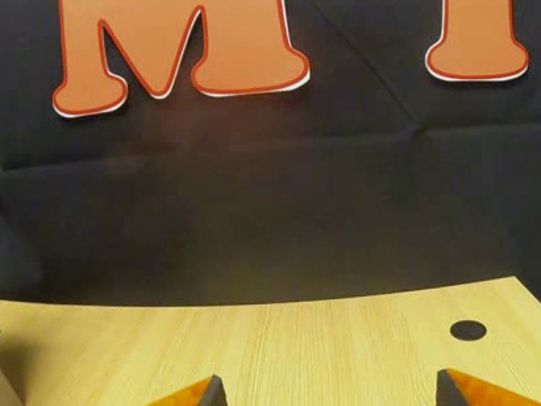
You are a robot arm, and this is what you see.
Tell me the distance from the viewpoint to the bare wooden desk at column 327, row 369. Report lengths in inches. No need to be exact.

19 inches

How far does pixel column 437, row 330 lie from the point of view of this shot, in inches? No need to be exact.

21 inches

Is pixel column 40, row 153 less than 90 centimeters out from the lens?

yes

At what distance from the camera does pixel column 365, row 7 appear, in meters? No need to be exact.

0.48 meters

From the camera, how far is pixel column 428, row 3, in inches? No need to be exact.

19 inches

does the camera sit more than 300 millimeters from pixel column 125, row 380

yes

